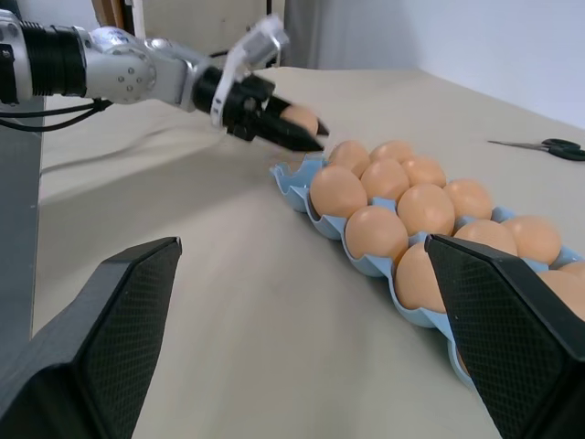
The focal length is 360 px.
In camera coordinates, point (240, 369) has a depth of 19.1 cm.
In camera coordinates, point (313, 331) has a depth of 21.6 cm.
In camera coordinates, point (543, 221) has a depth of 26.5 cm.
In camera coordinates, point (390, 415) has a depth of 17.6 cm.
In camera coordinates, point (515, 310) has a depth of 6.5 cm.
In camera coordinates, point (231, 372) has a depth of 18.9 cm.
